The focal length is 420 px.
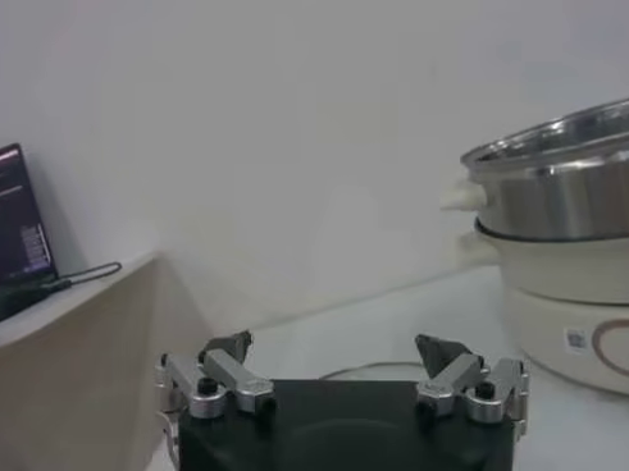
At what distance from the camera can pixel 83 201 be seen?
0.796m

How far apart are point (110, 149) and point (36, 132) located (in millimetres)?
149

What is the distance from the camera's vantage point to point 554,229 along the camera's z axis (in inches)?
13.19

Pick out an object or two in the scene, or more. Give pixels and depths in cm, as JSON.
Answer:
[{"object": "steamer", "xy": [611, 179], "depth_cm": 28.9}]

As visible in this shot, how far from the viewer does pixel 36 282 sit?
766 millimetres

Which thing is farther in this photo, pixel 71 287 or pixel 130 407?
pixel 130 407

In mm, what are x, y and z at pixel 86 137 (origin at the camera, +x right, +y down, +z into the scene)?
(-417, -179, 770)

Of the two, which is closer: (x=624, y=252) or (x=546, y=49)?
(x=624, y=252)

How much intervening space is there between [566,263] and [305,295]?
0.501m

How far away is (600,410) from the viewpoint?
1.167ft

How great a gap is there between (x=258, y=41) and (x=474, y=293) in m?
0.535

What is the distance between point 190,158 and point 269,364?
0.383m

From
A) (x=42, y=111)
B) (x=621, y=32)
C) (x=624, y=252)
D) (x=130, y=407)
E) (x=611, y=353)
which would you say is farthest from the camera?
(x=130, y=407)

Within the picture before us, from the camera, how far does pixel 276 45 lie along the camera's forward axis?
69.7 cm

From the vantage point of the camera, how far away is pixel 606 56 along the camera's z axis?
641mm

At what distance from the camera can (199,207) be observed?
2.526ft

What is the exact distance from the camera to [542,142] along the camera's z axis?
510mm

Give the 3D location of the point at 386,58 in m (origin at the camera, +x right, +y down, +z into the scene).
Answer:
(0.116, -0.287, 0.680)
